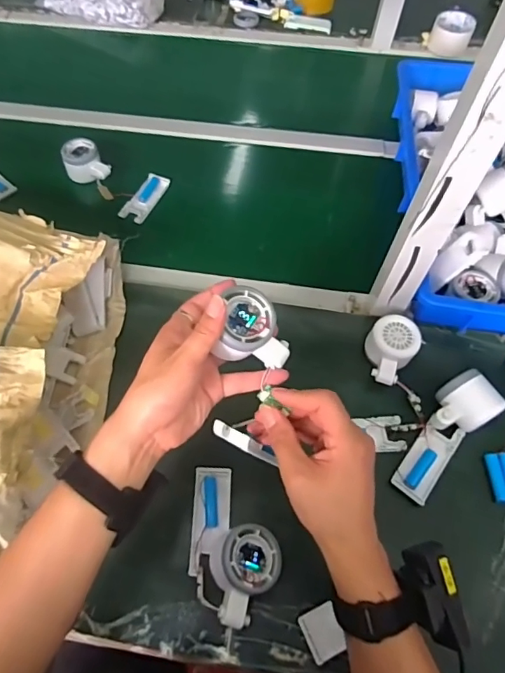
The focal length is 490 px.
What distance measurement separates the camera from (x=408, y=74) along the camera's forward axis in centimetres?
86.4

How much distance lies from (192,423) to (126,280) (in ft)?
1.10

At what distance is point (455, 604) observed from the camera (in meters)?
0.42

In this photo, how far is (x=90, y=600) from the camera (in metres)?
0.52

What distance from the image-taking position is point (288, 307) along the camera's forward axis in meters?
0.69

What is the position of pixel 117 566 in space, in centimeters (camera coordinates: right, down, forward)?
(-14.5, 23.9, 53.5)

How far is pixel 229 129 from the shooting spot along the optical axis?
968 millimetres

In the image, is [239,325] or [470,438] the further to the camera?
[470,438]

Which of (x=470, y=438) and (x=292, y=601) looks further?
(x=470, y=438)

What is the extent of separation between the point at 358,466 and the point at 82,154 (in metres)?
0.66

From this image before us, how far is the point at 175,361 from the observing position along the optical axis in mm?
393

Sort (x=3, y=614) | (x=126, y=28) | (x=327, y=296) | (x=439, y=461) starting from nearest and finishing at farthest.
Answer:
(x=3, y=614)
(x=439, y=461)
(x=327, y=296)
(x=126, y=28)

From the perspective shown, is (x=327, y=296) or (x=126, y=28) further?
(x=126, y=28)

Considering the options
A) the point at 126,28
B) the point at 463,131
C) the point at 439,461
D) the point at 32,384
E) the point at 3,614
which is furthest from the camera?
the point at 126,28

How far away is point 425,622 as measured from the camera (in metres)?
0.41

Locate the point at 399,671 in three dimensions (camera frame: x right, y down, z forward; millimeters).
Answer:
(105, 241, 393)

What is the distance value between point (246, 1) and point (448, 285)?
3.025 ft

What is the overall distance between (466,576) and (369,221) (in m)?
0.61

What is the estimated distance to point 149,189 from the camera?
0.79 meters

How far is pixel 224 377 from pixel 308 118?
41.78 inches

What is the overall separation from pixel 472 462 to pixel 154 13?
1.13 m

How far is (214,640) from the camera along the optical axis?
50.9cm

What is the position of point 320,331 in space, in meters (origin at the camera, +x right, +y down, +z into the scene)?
(0.092, -0.012, 0.682)
